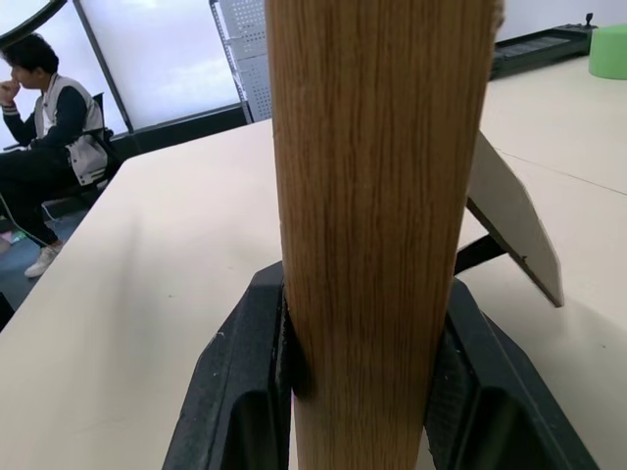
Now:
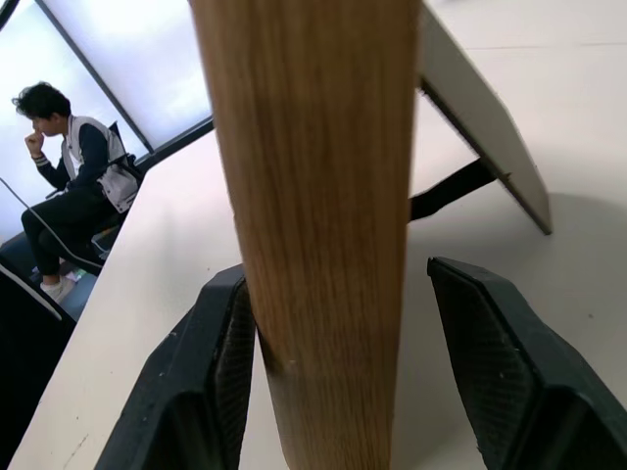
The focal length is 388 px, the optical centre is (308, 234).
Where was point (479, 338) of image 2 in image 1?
on the gripper
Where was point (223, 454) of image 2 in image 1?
on the gripper
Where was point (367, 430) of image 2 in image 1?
out of view
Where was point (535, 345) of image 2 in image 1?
on the gripper
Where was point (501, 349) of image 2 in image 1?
on the gripper
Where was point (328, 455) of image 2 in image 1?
out of view
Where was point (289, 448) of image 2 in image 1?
out of view
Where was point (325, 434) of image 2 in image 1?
out of view
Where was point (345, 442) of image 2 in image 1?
out of view
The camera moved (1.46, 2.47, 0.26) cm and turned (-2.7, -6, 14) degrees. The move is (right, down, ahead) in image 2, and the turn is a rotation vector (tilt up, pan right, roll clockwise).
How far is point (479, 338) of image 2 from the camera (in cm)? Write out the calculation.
In image 1: it moves with the camera, so can't triangulate
Depth ≈ 7.4 cm
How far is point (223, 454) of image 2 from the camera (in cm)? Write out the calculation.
In image 1: it moves with the camera, so can't triangulate
Depth ≈ 6.4 cm
